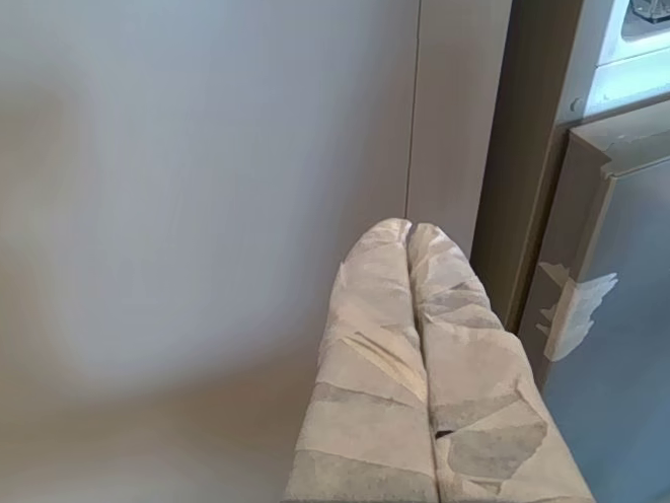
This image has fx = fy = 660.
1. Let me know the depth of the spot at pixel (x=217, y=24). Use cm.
32.9 cm
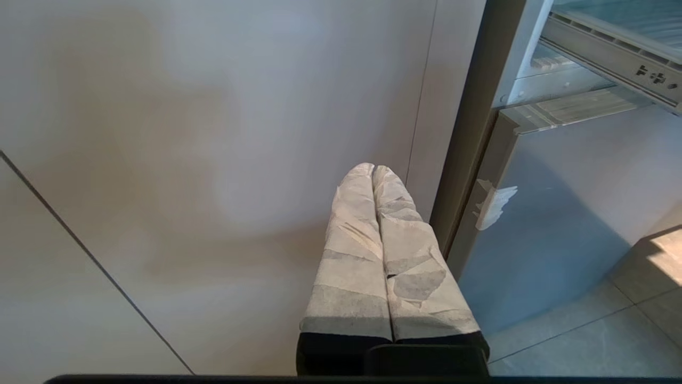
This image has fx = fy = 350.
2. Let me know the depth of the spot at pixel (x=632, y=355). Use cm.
100.2 cm
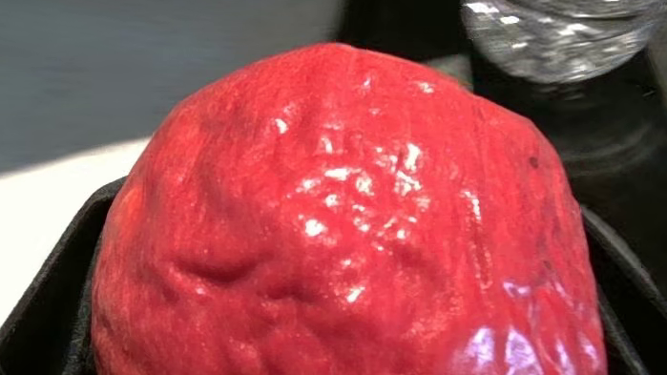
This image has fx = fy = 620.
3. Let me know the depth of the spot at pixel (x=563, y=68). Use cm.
22.5 cm
